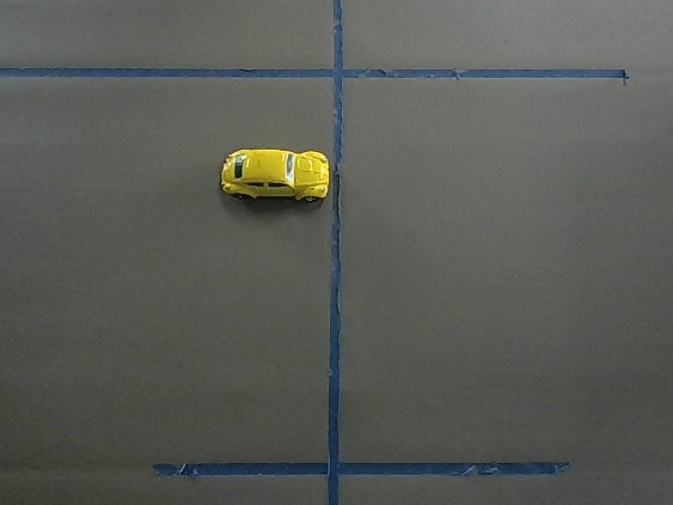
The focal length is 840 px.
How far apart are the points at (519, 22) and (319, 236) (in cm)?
33.1
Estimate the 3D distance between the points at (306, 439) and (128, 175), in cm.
31.9
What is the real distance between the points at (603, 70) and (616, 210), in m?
0.157
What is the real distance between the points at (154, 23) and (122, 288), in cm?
29.7
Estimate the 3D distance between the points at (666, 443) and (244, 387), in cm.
39.3
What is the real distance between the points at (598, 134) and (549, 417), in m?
0.295
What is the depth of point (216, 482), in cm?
74.9
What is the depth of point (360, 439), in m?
0.764
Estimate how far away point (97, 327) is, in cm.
79.9
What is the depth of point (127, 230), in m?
0.836
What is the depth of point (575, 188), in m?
0.855
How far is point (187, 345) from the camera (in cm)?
79.6
